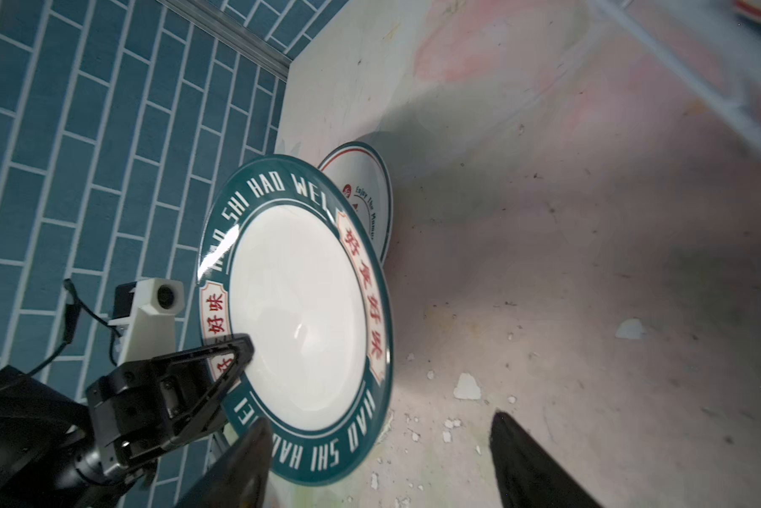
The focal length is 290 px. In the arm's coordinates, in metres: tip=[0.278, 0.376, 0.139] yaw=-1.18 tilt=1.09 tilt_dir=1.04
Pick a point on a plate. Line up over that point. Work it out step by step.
Plate: at (291, 281)
Spot straight below the gripper: (531, 400)
Offset right in the image: about -0.095 m
Offset up in the image: about 0.068 m
Image right, in the arm's axes = (cos(yaw), sin(yaw)) = (cos(-1.18), sin(-1.18)) = (0.381, -0.925)
Image up, in the arm's axes = (-sin(yaw), cos(yaw)) = (0.925, 0.381)
Move = offset right * image right + offset up * image up = -0.095 * (0.381, -0.925) + 0.068 * (0.925, 0.381) = (0.027, 0.114) m
Goal = tip + move = (0.278, 0.376) + (0.027, 0.114) = (0.305, 0.490) m
Length of the move = sqrt(0.027^2 + 0.114^2) = 0.117 m
Lined up to begin with (within 0.02 m)? 0.117 >= 0.02, so no
